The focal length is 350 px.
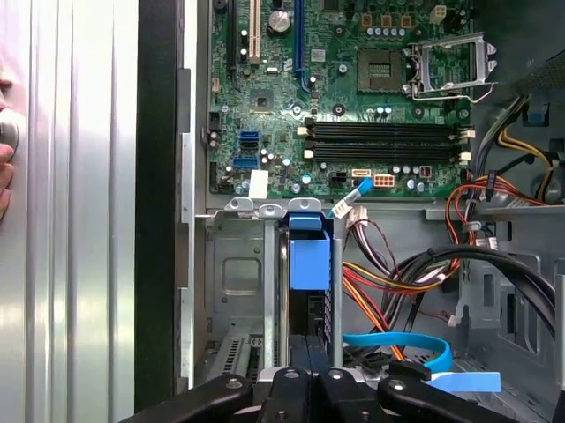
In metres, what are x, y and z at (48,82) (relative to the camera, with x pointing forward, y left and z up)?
(0.337, 0.228, 0.131)

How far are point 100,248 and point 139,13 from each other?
242mm

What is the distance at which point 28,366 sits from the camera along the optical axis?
0.336m

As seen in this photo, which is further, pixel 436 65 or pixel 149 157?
pixel 436 65

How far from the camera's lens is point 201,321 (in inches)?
11.96

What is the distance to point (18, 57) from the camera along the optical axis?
13.23 inches

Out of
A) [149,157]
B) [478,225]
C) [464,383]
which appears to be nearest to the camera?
[464,383]

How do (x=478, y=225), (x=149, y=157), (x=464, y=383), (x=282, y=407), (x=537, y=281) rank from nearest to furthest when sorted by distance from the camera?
(x=282, y=407) → (x=464, y=383) → (x=149, y=157) → (x=537, y=281) → (x=478, y=225)

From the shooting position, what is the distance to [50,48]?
0.337 metres

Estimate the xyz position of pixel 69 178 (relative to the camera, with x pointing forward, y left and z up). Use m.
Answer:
(0.338, 0.208, 0.037)

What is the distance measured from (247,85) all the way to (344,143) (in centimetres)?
10.4

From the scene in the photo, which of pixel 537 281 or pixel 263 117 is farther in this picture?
pixel 263 117

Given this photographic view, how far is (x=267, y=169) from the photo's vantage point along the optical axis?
1.053ft

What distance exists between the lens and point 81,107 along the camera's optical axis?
1.110 feet

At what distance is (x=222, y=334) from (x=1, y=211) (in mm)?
239

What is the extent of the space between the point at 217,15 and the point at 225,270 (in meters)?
0.239

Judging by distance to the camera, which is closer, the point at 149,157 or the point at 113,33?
the point at 149,157

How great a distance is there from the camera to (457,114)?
0.325 metres

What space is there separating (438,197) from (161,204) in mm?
260

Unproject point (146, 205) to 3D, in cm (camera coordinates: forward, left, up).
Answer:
(16.5, 6.5, 0.5)

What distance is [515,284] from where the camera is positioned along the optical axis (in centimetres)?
23.6

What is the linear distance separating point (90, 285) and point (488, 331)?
36.9cm

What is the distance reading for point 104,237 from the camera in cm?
33.9
